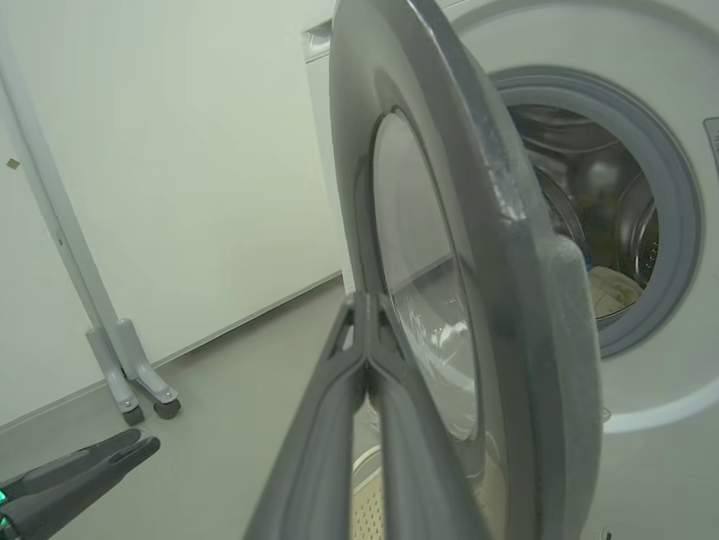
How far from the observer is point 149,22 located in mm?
816

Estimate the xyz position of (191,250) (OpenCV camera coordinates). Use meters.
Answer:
(-0.442, -0.052, 0.960)

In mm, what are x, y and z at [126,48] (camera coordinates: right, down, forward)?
(-528, -503, 807)

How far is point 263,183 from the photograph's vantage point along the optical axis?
1033 mm

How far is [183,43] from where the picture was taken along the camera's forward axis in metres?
0.864

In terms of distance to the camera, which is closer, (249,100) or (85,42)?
(85,42)

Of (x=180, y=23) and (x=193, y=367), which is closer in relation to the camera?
(x=180, y=23)

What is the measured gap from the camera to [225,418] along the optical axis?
0.852 meters

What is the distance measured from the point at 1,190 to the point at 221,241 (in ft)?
1.521

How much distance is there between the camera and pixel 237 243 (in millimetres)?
1027

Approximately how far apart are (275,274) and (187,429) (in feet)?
1.536

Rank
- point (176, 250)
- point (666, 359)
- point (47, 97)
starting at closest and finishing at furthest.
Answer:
1. point (666, 359)
2. point (47, 97)
3. point (176, 250)

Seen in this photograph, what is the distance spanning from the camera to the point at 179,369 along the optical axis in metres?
1.066

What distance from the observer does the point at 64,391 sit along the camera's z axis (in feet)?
2.758

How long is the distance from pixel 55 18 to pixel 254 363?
2.983 ft

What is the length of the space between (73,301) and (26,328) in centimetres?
10.7

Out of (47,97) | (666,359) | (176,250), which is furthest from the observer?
(176,250)

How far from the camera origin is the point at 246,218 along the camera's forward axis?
1.026 metres

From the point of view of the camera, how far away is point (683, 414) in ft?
1.080

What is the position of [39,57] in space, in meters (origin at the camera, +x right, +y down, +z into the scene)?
(-0.655, -0.435, 0.711)

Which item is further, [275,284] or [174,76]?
[275,284]

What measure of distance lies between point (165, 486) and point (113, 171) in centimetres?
69.1

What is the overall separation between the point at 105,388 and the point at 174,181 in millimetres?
569
